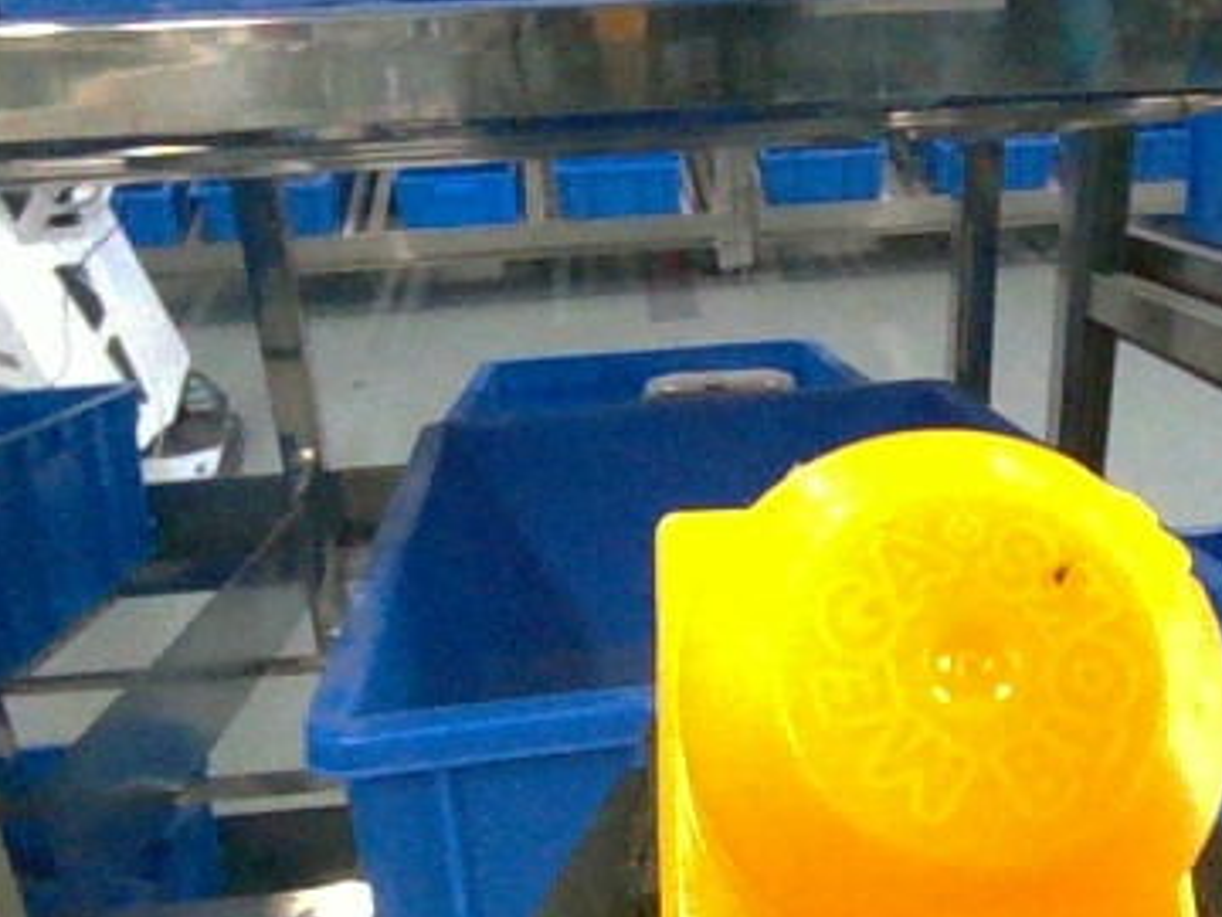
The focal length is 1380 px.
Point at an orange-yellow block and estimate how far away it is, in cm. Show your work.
Position in the image: (948, 680)
Opposite edges: (664, 875), (1190, 863)
Size in the image = sqrt((1190 - 664)**2 + (875 - 863)**2) = 526 px
Physical size ~ 2.7 cm
Depth = focal length * physical size / size in the image = 1380 * 2.7 / 526 = 7.1 cm
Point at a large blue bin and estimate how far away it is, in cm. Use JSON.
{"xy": [449, 731], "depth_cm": 45.4}
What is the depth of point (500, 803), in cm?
46.4
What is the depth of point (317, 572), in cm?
124.5
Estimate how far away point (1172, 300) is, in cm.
110.9
